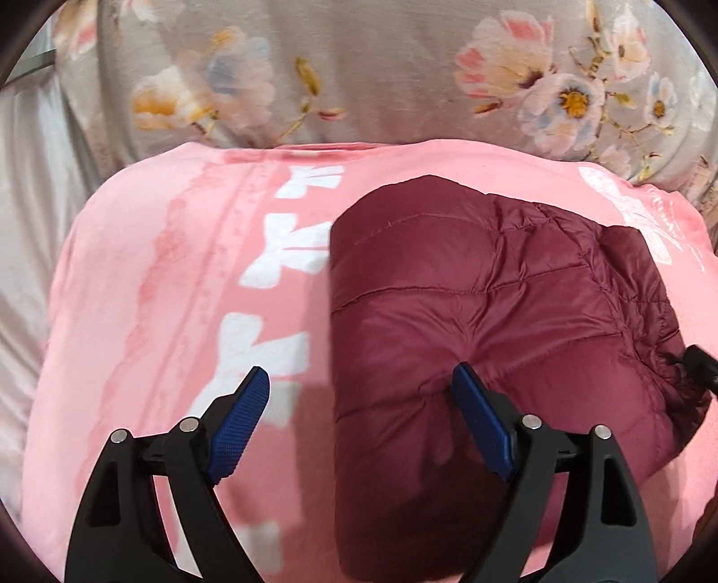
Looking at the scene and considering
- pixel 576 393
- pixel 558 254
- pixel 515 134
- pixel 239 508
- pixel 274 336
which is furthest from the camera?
pixel 515 134

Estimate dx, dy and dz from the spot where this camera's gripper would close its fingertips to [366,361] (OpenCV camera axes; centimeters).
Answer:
(0.4, -0.1, 0.1)

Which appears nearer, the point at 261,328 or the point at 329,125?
the point at 261,328

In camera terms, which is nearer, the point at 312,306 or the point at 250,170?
the point at 312,306

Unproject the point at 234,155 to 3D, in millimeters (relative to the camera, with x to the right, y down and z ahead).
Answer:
(-215, -235, 401)

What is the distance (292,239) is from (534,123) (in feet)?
1.56

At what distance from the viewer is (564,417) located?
9.6 centimetres

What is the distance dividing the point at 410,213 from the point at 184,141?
45.0 cm

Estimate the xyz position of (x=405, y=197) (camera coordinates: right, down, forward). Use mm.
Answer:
(36, -73, 203)

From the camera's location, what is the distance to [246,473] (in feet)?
0.47

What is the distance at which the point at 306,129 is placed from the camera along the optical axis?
399 millimetres

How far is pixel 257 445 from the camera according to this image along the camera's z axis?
0.16 meters

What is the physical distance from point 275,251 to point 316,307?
0.09 m

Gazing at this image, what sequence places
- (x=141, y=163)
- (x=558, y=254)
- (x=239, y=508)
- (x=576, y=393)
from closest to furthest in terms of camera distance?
1. (x=576, y=393)
2. (x=239, y=508)
3. (x=558, y=254)
4. (x=141, y=163)

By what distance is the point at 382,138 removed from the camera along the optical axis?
0.42 m

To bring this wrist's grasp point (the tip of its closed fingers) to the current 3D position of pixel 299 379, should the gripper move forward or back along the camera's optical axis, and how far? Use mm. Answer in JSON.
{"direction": "forward", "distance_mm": 66}

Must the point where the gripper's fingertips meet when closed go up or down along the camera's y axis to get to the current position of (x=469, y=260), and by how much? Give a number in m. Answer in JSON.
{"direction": "up", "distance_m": 0.054}

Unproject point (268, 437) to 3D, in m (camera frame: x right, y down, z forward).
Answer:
(-0.063, 0.101, 0.164)

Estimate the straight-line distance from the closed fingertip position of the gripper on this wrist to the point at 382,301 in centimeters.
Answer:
3.7

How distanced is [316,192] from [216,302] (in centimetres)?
19.8

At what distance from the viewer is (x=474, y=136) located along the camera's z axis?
0.41m

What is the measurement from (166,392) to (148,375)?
3.5 centimetres

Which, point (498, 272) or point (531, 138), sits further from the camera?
point (531, 138)

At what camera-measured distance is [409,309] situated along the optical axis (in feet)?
0.47

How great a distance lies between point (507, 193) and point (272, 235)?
0.31 meters

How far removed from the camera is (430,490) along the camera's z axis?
89 mm

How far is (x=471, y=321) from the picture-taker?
13.7cm
